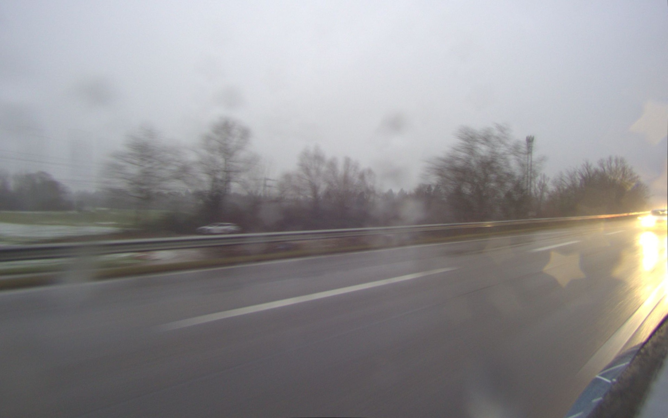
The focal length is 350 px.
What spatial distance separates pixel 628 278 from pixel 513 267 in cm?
217

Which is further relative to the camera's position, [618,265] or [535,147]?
[535,147]

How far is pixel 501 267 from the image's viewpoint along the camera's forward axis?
868cm

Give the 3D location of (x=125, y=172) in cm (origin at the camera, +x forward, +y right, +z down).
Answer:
(4045, -2391, -362)

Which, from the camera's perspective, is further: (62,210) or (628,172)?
(628,172)

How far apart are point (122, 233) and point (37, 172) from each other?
1167 centimetres

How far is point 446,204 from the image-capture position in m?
29.9

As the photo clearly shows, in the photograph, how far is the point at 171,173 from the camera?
40584 mm

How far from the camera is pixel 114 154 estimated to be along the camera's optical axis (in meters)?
38.8

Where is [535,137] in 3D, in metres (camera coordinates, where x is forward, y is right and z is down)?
(30.99, 18.53, -5.83)

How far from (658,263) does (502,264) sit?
4.09 meters

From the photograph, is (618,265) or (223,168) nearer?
(618,265)

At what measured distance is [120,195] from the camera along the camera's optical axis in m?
37.4

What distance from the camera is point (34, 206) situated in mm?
31788

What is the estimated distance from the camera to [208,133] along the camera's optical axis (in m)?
50.4

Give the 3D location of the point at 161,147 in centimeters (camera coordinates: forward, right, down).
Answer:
(4003, -1944, -635)

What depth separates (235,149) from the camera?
170 ft

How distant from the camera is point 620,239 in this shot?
52.5 ft

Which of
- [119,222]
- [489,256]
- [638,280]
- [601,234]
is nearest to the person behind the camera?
[638,280]

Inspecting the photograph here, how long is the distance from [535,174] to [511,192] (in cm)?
247

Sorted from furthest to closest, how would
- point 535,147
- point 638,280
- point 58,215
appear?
point 58,215
point 535,147
point 638,280

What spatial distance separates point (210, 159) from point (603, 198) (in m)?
57.4

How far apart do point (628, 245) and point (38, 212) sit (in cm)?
4291
